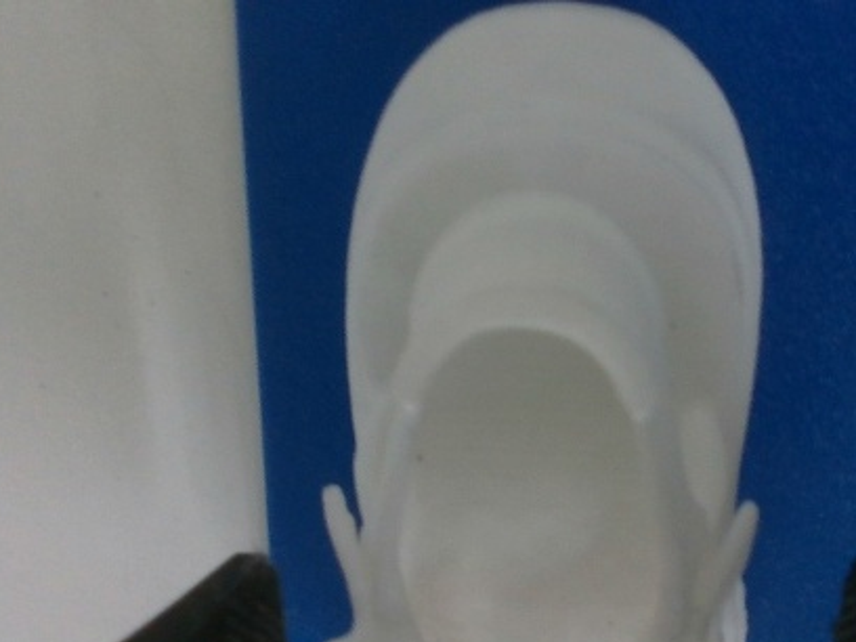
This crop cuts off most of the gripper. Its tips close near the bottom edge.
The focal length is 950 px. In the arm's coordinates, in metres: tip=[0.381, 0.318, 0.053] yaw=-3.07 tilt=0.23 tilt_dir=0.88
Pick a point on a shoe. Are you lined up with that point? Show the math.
Shoe: pixel (554, 378)
Going straight down, the gripper lands at: (580, 480)
Offset right in the picture ≈ -0.005 m
Offset up in the picture ≈ 0.017 m
Picture right, in the arm's axes = (cos(yaw), sin(yaw)) = (cos(-3.07), sin(-3.07)) = (-0.997, -0.072)
Picture up, in the arm's axes = (-sin(yaw), cos(yaw)) = (0.072, -0.997)
Move = offset right × picture right + offset up × picture up = -0.005 × (-0.997, -0.072) + 0.017 × (0.072, -0.997) = (0.006, -0.017) m
Target = tip + move = (0.381, 0.318) + (0.006, -0.017) = (0.387, 0.301) m
Length of the move = √(0.006² + (-0.017)²) = 0.018 m
Lined up (within 0.02 m)? 0.018 < 0.02, so yes
